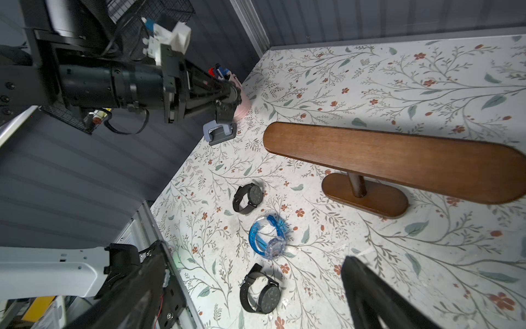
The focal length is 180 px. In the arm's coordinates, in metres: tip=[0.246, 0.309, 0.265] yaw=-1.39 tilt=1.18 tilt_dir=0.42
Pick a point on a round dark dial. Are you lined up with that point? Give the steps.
Round dark dial: at (271, 297)
Spot straight below the gripper: (341, 296)
Gap right in the picture ≈ -0.105 m
Gap up in the picture ≈ 0.000 m
Picture right, in the arm's axes = (cos(yaw), sin(yaw)) = (cos(-1.39), sin(-1.39)) = (0.180, -0.984)
Picture up, in the arm's axes = (-sin(yaw), cos(yaw)) = (0.984, 0.180)
Move = gap right × picture right + gap up × picture up = -0.105 × (0.180, -0.984) + 0.000 × (0.984, 0.180) = (-0.019, 0.103) m
Goal = tip + move = (0.246, 0.309) + (-0.019, 0.103) = (0.227, 0.412) m
Length of the move = √((-0.019)² + 0.103²) = 0.105 m
Lined up (within 0.02 m)? 0.105 ≥ 0.02, so no
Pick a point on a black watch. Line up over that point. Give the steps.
Black watch: at (251, 190)
Spot straight below the gripper: (341, 296)
Gap right in the picture ≈ -0.131 m
Gap up in the picture ≈ 0.178 m
Picture right, in the arm's axes = (cos(yaw), sin(yaw)) = (cos(-1.39), sin(-1.39)) = (0.180, -0.984)
Picture up, in the arm's axes = (-sin(yaw), cos(yaw)) = (0.984, 0.180)
Move = gap right × picture right + gap up × picture up = -0.131 × (0.180, -0.984) + 0.178 × (0.984, 0.180) = (0.152, 0.161) m
Goal = tip + move = (0.246, 0.309) + (0.152, 0.161) = (0.398, 0.470) m
Length of the move = √(0.152² + 0.161²) = 0.221 m
Lined up to begin with (within 0.02 m)? 0.221 ≥ 0.02, so no
